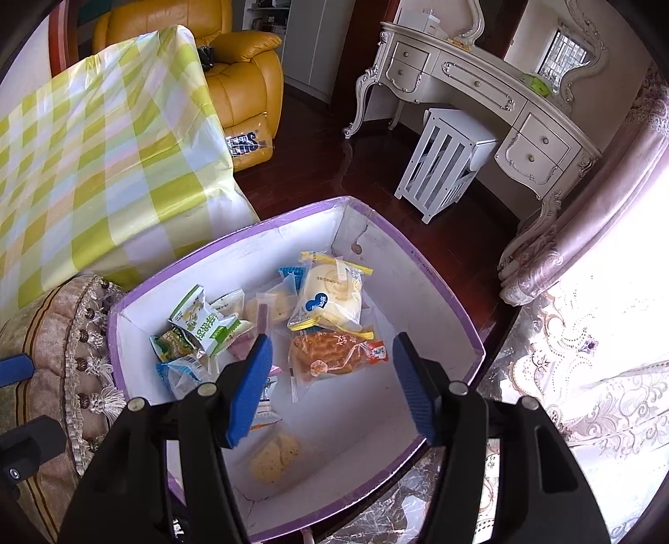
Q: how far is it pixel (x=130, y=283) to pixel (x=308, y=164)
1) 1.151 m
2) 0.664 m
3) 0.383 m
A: 1
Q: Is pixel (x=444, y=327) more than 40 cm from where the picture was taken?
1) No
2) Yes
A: 1
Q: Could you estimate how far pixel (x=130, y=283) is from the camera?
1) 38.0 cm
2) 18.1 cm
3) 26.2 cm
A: 3
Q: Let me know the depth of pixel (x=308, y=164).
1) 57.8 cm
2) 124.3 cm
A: 2
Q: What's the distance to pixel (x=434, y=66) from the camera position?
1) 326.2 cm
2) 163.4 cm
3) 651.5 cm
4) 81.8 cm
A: 4
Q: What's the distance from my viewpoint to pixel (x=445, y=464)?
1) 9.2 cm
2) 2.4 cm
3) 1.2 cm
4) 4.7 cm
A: 4
